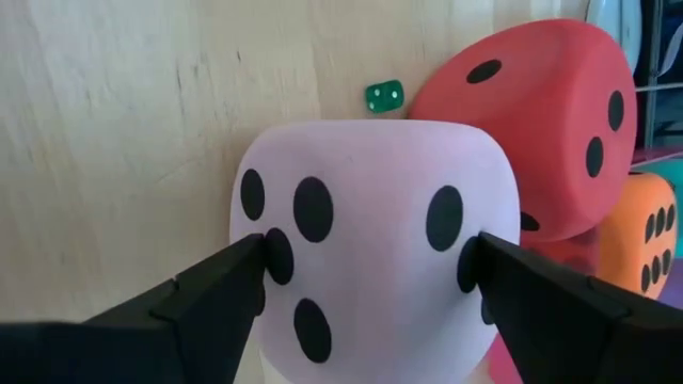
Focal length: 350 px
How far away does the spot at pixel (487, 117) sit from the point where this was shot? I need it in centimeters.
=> approximately 14.2 cm
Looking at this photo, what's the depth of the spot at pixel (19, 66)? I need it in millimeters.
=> approximately 95 mm
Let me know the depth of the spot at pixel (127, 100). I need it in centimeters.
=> approximately 10.9 cm
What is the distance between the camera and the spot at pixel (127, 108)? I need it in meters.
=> approximately 0.110 m
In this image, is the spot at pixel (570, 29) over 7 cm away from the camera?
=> yes
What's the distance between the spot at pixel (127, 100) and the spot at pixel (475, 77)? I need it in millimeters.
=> approximately 140 mm
